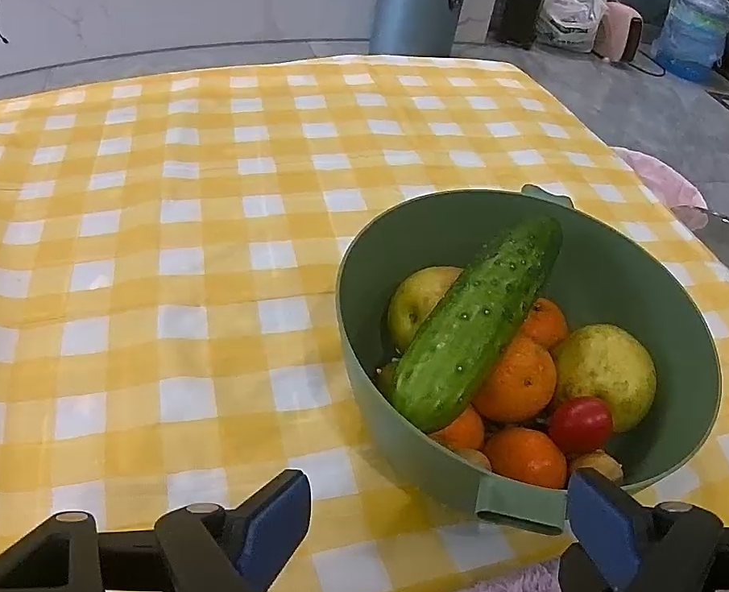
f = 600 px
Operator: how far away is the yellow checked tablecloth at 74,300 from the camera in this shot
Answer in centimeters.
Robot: I'd estimate 35.2 cm.
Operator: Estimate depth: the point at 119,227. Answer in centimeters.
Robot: It's about 40.6 cm away.
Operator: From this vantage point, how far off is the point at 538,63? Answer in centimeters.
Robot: I'd say 188.1 cm.
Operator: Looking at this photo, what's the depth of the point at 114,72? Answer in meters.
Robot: Somewhere near 1.516 m.
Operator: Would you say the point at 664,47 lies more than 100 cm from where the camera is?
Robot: yes
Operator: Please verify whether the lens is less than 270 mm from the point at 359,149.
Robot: no
